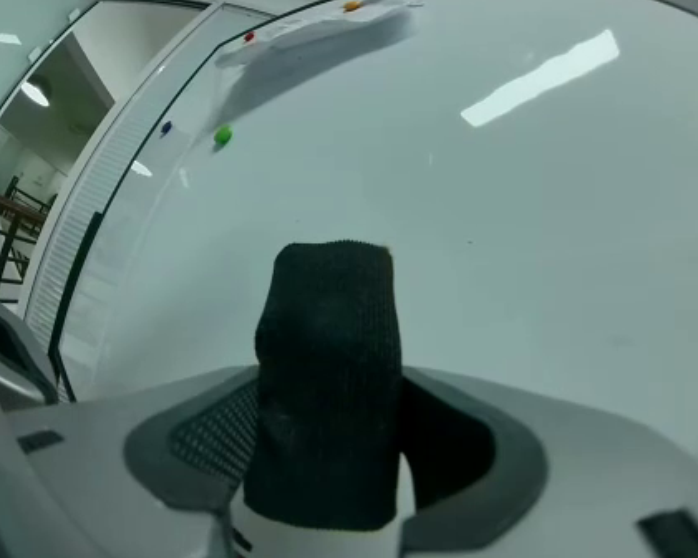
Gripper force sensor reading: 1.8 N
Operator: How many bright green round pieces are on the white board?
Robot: There is one bright green round piece on the board.
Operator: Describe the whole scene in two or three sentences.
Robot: A grey gripper with a dark, ribbed fabric-like object between its jaws is in front of a smooth, glossy white board. Small coloured round pieces and some white sheet material are near the board's upper left. Beyond the board's edge, part of a room with dark furniture and a bright ceiling light can be seen.
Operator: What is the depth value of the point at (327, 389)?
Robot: 76 mm
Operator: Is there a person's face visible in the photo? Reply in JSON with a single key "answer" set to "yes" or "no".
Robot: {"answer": "no"}
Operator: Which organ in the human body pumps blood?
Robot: The heart
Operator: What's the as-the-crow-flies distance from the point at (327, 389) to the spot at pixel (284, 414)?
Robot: 19 mm
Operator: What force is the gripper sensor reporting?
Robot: The gripper force sensor is reporting 1.8 N.
